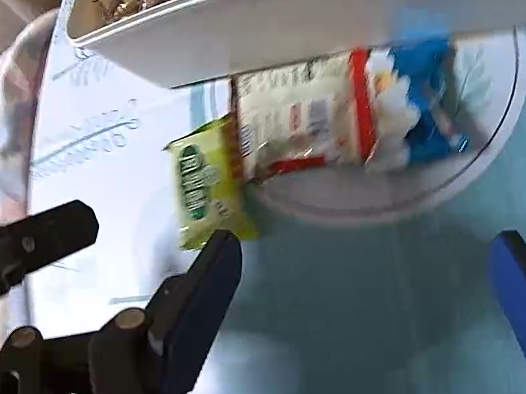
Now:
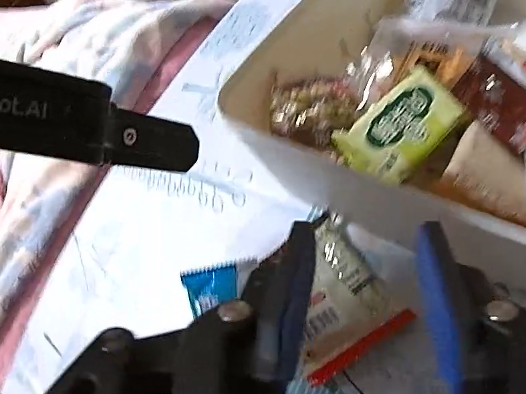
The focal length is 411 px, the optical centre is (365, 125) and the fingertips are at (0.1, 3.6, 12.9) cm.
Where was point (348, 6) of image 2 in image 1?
out of view
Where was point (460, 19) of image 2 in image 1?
out of view
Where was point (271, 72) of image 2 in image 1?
[96, 2]
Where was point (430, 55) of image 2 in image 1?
out of view
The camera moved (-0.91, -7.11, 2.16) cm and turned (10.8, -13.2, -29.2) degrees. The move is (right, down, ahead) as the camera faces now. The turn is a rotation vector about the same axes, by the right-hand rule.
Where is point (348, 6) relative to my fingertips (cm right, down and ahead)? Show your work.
Same point in image 1: out of view, so can't triangulate
Depth ≈ 30.7 cm
Right of the camera ≈ -1.3 cm
Down from the camera ≈ -9.2 cm
From the fingertips = (right, down, depth) − fingertips = (-1.3, -9.2, 30.7) − (0.1, 3.6, 12.9) = (-1.4, -12.8, 17.8) cm
Between the fingers? no
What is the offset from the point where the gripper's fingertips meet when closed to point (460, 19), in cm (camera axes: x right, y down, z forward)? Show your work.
Same point in image 1: out of view, so can't triangulate
Depth ≈ 30.4 cm
Right of the camera ≈ 7.4 cm
Down from the camera ≈ -8.3 cm
From the fingertips = (right, down, depth) − fingertips = (7.4, -8.3, 30.4) − (0.1, 3.6, 12.9) = (7.3, -11.9, 17.5) cm
Between the fingers? no
